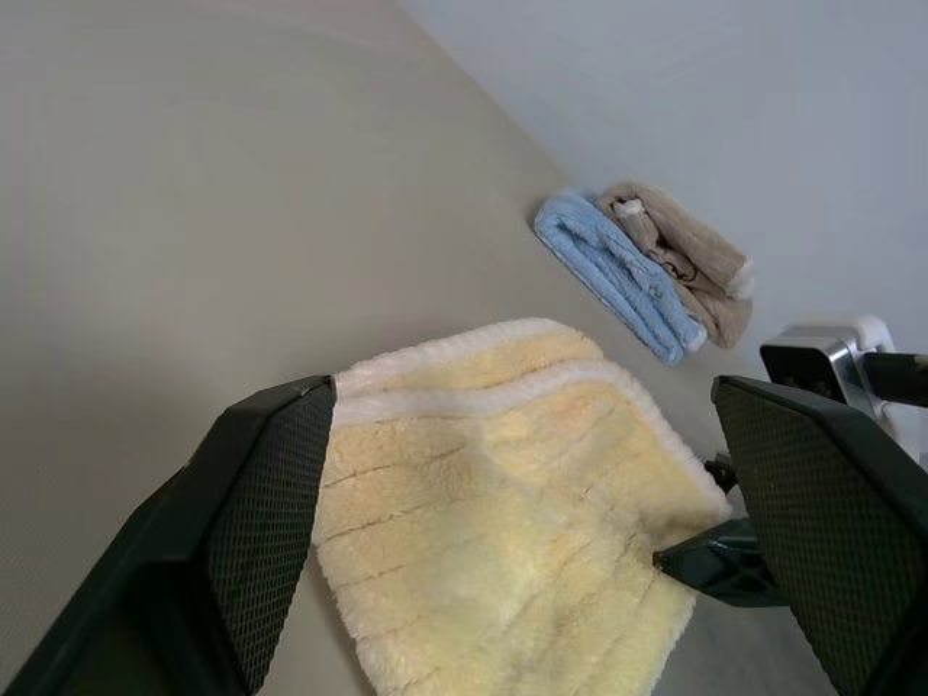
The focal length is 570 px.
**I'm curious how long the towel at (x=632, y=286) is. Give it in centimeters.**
16.5cm

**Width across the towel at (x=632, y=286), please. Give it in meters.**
0.046m

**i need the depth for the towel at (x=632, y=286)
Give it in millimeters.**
453mm

